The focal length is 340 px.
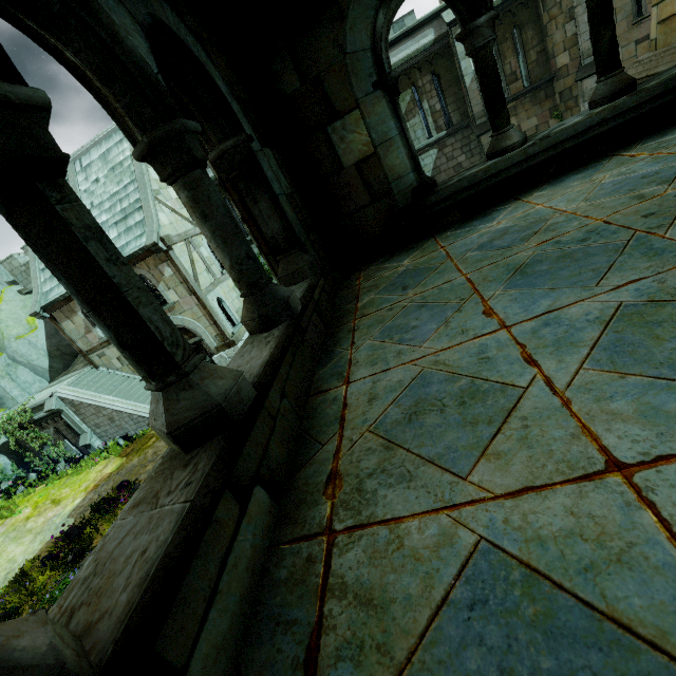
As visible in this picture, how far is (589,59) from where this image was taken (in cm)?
1362

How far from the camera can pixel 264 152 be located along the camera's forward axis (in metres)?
2.94

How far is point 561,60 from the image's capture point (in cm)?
1461

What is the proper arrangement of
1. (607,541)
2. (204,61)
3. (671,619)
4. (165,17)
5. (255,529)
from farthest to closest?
1. (204,61)
2. (165,17)
3. (255,529)
4. (607,541)
5. (671,619)

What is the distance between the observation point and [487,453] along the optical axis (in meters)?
1.11

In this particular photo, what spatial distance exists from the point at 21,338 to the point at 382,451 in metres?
27.6

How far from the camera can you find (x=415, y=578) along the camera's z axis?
897mm

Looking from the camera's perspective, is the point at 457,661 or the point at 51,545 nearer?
the point at 457,661

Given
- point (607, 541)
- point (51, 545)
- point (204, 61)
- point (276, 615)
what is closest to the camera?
point (607, 541)

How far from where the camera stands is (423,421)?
1.37m

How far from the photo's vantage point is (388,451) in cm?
132

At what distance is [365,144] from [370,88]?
1.53 feet

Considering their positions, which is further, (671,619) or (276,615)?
(276,615)

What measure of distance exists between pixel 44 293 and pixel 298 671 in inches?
903

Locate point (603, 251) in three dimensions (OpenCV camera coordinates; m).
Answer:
(1.44, -0.47, 1.83)

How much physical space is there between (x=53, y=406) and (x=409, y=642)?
21.5 meters

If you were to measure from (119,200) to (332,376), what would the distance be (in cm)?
1925

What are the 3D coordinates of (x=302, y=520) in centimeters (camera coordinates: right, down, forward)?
(-13, 66, 123)

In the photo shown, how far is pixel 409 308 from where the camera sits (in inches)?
93.2

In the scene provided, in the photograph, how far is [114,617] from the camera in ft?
2.48

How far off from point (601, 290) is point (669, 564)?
3.99 ft

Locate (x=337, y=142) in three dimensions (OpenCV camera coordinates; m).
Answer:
(-0.01, -2.02, 3.48)

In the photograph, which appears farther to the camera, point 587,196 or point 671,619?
point 587,196
